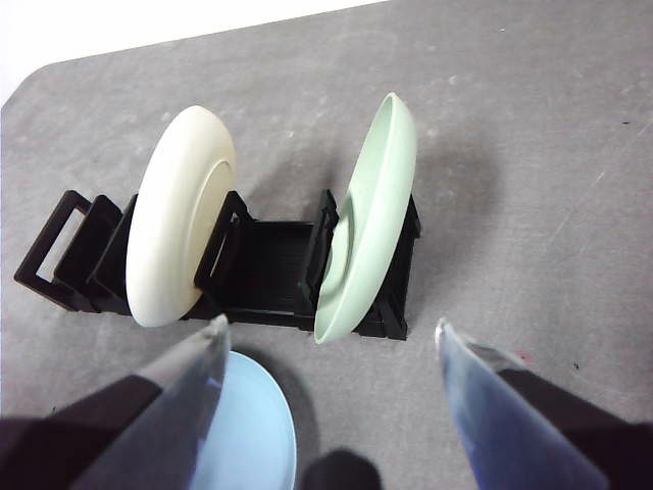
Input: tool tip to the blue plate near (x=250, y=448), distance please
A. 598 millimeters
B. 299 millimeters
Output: B.
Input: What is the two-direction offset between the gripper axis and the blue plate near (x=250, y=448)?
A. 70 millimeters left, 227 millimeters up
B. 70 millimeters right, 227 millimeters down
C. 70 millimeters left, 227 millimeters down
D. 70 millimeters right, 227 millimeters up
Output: C.
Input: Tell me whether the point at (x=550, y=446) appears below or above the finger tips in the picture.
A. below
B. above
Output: A.
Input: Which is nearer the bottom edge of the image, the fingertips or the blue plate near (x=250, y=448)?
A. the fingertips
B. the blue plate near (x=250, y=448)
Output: B.
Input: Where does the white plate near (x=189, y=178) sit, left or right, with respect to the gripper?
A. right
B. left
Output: B.
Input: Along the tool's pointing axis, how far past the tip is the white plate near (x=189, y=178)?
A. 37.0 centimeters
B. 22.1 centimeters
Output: B.
